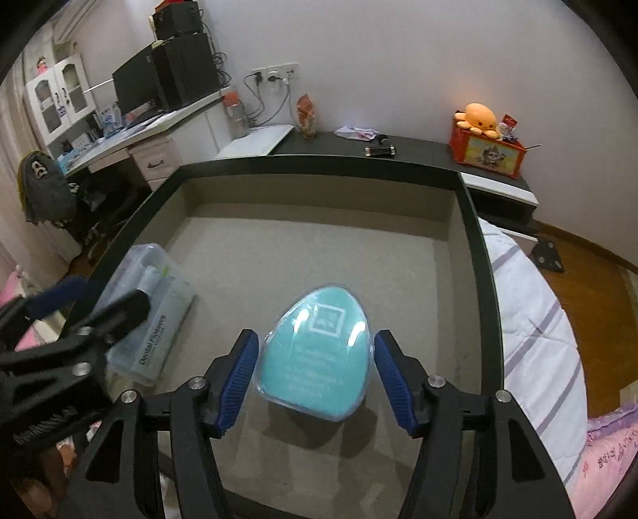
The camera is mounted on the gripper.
[request] Please work out how wide the teal case at [315, 359] is. Give it in cm.
[reply] 5.0 centimeters
[request] How far away from the viewer does the teal case at [315, 359] sit (cm)?
[reply] 10.7 centimeters
